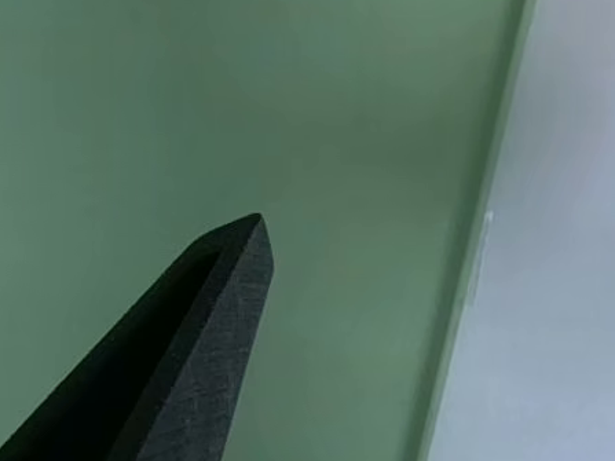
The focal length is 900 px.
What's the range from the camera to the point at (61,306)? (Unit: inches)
11.3in.

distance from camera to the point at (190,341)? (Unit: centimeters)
9.7cm.

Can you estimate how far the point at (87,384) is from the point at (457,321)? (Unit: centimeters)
19.4cm.

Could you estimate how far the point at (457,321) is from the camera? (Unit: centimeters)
27.3cm.

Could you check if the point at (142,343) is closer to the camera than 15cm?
Yes.

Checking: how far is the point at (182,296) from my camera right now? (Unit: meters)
0.105m.

